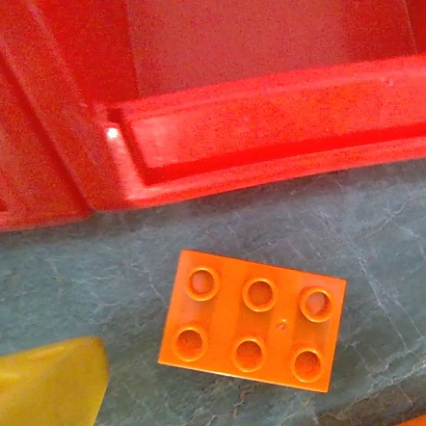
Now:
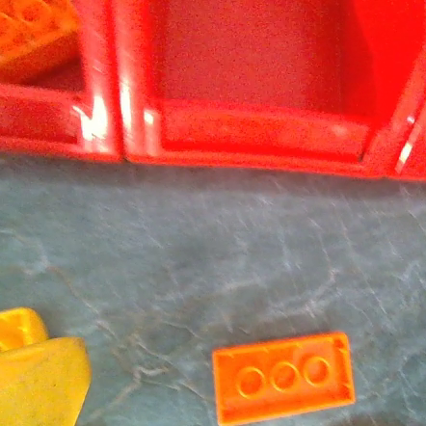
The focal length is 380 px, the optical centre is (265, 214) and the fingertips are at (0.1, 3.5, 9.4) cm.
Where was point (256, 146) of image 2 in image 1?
[303, 143]
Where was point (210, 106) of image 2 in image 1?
[206, 93]
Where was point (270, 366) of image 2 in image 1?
out of view
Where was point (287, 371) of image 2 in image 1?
out of view
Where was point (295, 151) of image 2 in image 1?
[369, 134]
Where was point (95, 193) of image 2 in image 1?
[77, 259]
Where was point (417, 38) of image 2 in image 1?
out of view
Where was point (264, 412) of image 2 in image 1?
out of view
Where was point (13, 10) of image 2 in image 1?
out of view
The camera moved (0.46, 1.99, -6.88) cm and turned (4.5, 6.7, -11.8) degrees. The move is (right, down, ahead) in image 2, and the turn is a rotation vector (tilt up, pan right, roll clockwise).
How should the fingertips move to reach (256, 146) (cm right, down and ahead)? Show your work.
Match in image 1: (303, 143)
Lens distortion: small
With the camera's turn undone = (303, 143) rotated by (-4.5, -6.7, 11.8) degrees = (269, 178)
Shift in y = 178 - 146 = 32 px
Pixels from centre = 178 - 214 = -36 px
Depth = (focal length * move down - pixels from centre * move ahead) / shift = (380 * 1.99 - (-36) * (-6.88)) / 32 = (756.2 - 247.68) / 32 = 508.52 / 32 = 15.9 cm
Right of the camera = (x - centre x) * depth / focal length = (256 - 265) * 15.9 / 380 = -0.4 cm
Down from the camera = (y - centre y) * depth / focal length = (146 - 214) * 15.9 / 380 = -2.8 cm
Offset = (right, down, depth) - fingertips = (-0.4, -2.8, 15.9) - (0.1, 3.5, 9.4) = (-0.5, -6.3, 6.5) cm
Between the fingers? no
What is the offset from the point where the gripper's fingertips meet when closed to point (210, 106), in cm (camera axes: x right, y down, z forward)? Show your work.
Match in image 1: (206, 93)
Lens distortion: small
With the camera's turn undone = (206, 93) rotated by (-4.5, -6.7, 11.8) degrees = (185, 109)
Shift in x = 185 - 210 = -25 px
Pixels from centre = 185 - 265 = -80 px
Depth = (focal length * move right - pixels from centre * move ahead) / shift = (380 * 0.46 - (-80) * (-6.88)) / (-25) = (174.8 - 550.4) / (-25) = -375.6 / (-25) = 15.0 cm
Right of the camera = (x - centre x) * depth / focal length = (210 - 265) * 15.0 / 380 = -2.2 cm
Down from the camera = (y - centre y) * depth / focal length = (106 - 214) * 15.0 / 380 = -4.3 cm
Offset = (right, down, depth) - fingertips = (-2.2, -4.3, 15.0) - (0.1, 3.5, 9.4) = (-2.3, -7.8, 5.6) cm
Between the fingers? no
